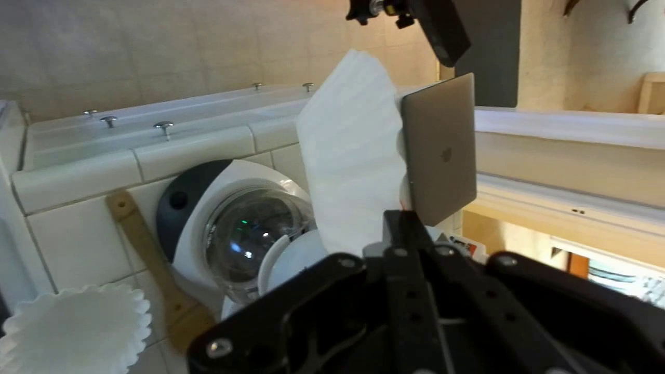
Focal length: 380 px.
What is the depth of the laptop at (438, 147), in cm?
86.5
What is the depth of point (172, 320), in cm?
54.4
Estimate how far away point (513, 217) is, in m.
1.801
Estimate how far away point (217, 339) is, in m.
0.088
